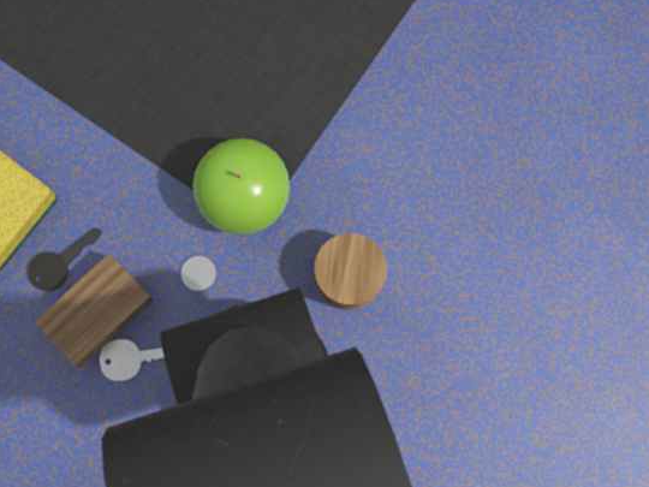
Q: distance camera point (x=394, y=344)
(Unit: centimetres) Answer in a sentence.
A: Point (x=394, y=344) sits 72.3cm from the camera.
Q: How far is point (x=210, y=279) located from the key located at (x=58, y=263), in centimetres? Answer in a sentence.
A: The distance separating point (x=210, y=279) and the key located at (x=58, y=263) is roughly 10.2cm.
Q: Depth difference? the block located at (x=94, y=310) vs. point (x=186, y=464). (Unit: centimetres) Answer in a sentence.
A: With point (x=186, y=464) set to zero depth, the block located at (x=94, y=310) sits at 40.1cm.
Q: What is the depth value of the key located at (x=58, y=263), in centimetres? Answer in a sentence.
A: The key located at (x=58, y=263) appears at a camera distance of 72.3cm.
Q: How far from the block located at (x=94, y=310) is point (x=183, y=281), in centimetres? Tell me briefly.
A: Straight-line distance, point (x=183, y=281) to the block located at (x=94, y=310): 6.2cm.
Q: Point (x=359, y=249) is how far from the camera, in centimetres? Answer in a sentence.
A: In camera coordinates, point (x=359, y=249) has a depth of 69.5cm.
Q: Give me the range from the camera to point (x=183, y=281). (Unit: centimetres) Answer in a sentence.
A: Seen from the camera, point (x=183, y=281) lies at a depth of 72.4cm.
